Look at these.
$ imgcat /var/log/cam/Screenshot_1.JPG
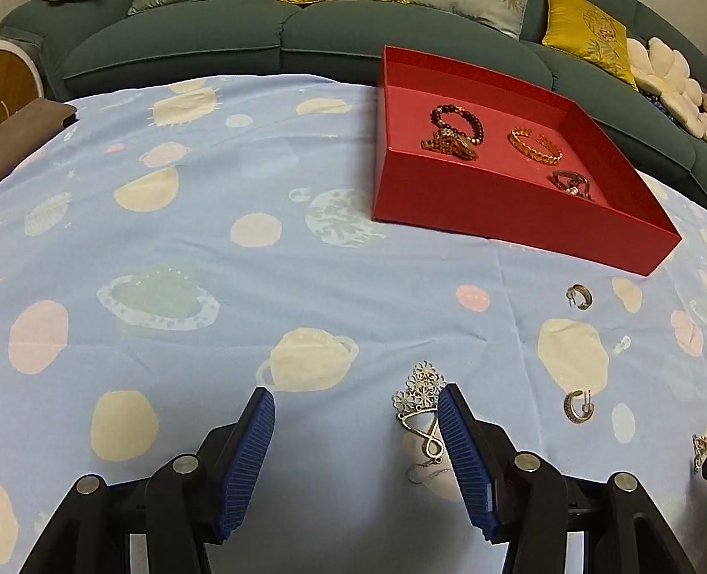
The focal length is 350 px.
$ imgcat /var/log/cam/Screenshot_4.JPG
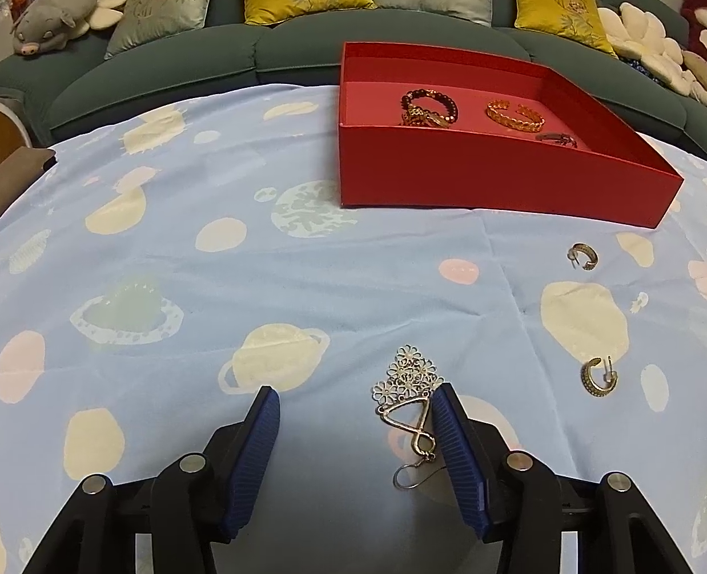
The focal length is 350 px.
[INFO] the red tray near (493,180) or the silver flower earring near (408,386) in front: The silver flower earring
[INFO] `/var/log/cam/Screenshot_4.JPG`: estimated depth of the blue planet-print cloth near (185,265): 16.9 cm
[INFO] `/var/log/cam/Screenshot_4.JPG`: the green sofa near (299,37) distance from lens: 70.9 cm
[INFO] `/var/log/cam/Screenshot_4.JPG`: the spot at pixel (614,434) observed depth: 10.7 cm
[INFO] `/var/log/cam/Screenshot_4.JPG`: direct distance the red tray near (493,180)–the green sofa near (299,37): 80.0 cm
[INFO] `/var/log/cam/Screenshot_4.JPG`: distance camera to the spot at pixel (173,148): 25.8 cm
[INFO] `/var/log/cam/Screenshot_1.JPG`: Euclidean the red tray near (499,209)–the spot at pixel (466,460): 15.3 cm
